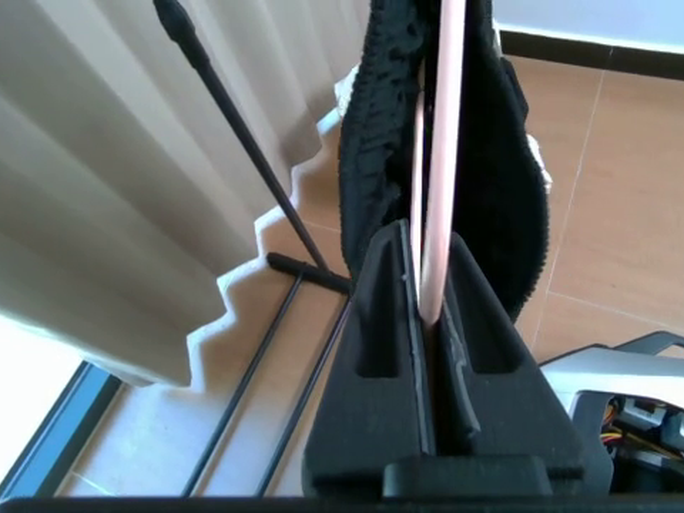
What is the distance between the camera and the spot at pixel column 609, row 163? In camera coordinates, the spot at pixel column 609, row 163 has a depth of 120.9 centimeters.
Are the camera and the spot at pixel column 247, row 322 separated by more than 84 centimeters? Write 1 for yes and 0 for no. 1
Checking: how far is the spot at pixel column 44, row 224 from the spot at pixel column 609, row 163? A string stretched from the spot at pixel column 44, row 224 to the spot at pixel column 609, row 163 would measure 129.9 centimeters.
From this vantage point, how far off is the spot at pixel column 168, row 27? The z-distance from the camera to the spot at pixel column 168, row 27 is 57.2 centimeters.
Depth estimate for the spot at pixel column 74, row 175, please. The range from the camera to the spot at pixel column 74, row 175 is 83.2 centimeters.
Please tell me the depth of the spot at pixel column 594, row 251 as seen from the camera. The camera sees the spot at pixel column 594, row 251 at a depth of 110.6 centimeters.
Depth estimate for the spot at pixel column 127, row 419, please. The picture puts the spot at pixel column 127, row 419 at a depth of 120.3 centimeters.
